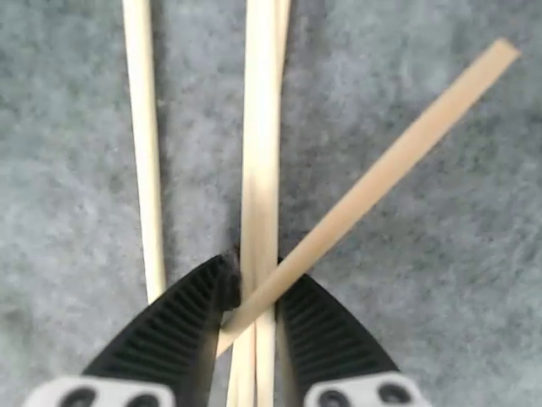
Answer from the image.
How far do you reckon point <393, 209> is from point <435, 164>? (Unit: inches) 0.7 in
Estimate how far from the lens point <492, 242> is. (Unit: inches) 4.5 in
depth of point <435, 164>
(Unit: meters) 0.104 m
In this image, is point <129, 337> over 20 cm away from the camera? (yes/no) no
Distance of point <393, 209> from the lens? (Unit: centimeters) 11.1 cm
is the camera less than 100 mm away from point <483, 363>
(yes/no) no
